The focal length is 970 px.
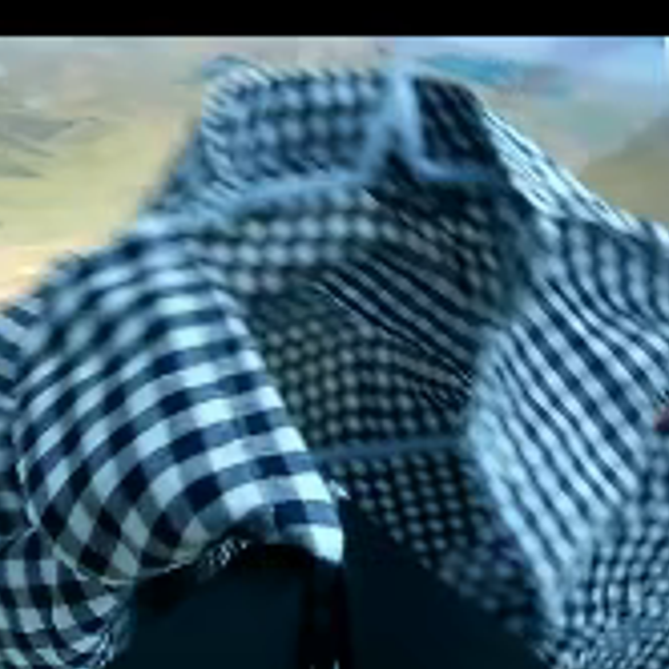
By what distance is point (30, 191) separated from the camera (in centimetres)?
56.4

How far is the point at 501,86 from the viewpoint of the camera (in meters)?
0.82

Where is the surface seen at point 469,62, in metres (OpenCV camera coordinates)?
(0.111, -0.224, 0.817)

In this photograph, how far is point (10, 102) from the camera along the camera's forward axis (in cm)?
58.7

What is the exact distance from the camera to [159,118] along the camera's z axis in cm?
63.8

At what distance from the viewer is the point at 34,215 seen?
55.8 cm

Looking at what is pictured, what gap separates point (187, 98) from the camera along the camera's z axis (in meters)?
0.66

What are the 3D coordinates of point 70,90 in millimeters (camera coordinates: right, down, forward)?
(-167, -155, 617)

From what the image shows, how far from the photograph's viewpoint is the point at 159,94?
0.65 meters

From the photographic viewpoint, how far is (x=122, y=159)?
606 mm

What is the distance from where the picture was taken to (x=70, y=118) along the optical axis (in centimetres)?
60.3
